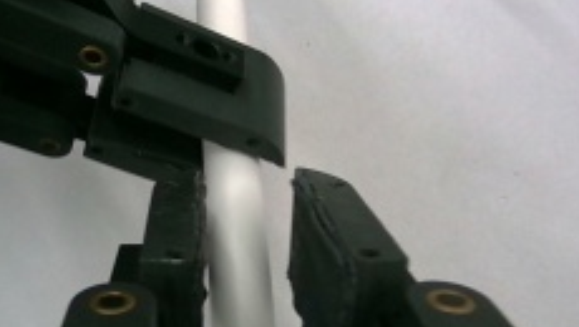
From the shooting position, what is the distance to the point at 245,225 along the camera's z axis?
92 millimetres

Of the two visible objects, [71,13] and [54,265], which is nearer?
[71,13]

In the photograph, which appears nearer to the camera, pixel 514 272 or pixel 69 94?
pixel 69 94

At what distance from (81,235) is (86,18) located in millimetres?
116

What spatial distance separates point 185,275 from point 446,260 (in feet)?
0.431

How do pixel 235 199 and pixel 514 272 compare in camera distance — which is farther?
pixel 514 272

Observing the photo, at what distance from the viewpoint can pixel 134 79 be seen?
0.102m

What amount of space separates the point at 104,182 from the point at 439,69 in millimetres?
127

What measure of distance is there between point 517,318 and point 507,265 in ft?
0.052

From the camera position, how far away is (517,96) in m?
0.199

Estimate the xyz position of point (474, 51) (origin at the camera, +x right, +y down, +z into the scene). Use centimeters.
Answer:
(6.4, -3.9, 20.6)

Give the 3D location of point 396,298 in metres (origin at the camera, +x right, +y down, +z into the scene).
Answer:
(0.013, 0.017, 0.070)

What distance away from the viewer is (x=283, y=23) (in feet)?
0.706

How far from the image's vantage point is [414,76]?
204mm

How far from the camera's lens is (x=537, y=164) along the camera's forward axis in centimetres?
19.1

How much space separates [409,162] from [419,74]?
34mm

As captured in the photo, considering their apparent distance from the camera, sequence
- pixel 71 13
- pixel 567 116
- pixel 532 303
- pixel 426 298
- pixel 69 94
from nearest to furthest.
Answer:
pixel 426 298, pixel 71 13, pixel 69 94, pixel 532 303, pixel 567 116

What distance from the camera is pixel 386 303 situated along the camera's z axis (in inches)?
2.77

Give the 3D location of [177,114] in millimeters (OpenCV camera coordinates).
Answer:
(-20, -9, 95)

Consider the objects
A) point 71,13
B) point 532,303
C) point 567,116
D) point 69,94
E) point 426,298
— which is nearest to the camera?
point 426,298

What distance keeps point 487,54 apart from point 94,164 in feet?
0.482

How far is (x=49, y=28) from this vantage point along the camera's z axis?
0.091m

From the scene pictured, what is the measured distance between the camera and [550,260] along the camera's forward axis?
0.180 meters
